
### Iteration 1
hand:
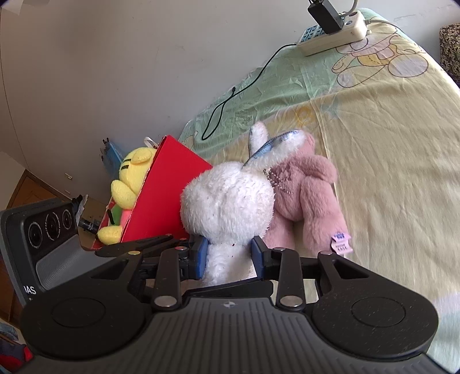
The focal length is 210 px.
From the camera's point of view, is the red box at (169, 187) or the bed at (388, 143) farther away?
red box

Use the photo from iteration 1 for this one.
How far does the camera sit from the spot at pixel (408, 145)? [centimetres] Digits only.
15.3

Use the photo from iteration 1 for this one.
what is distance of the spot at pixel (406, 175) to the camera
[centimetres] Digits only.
14.6


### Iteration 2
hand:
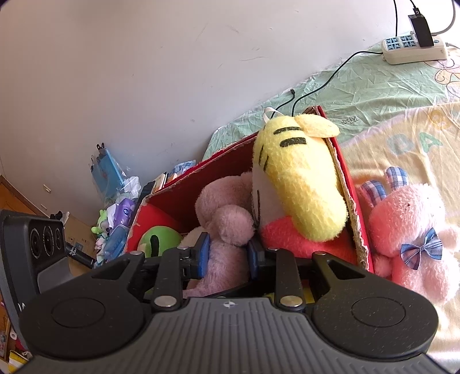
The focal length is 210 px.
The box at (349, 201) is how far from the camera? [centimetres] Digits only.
10.7

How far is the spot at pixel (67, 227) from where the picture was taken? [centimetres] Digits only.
94.3

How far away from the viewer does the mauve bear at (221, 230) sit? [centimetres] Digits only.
12.7

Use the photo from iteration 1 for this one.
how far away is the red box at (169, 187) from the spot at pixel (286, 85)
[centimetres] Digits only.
30.1

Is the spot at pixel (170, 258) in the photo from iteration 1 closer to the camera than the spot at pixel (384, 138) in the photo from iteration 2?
yes

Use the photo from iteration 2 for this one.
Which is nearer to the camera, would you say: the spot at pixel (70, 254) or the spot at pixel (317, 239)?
spot at pixel (317, 239)

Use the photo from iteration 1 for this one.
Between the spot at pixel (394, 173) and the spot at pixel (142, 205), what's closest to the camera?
spot at pixel (394, 173)

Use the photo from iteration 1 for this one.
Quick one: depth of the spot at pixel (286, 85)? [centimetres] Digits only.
39.1

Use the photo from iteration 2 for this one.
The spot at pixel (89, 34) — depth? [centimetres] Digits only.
44.3

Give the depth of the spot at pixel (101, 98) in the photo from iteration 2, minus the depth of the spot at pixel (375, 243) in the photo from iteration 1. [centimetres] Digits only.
48.9

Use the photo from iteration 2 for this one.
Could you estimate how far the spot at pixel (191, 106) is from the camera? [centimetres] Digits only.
63.5

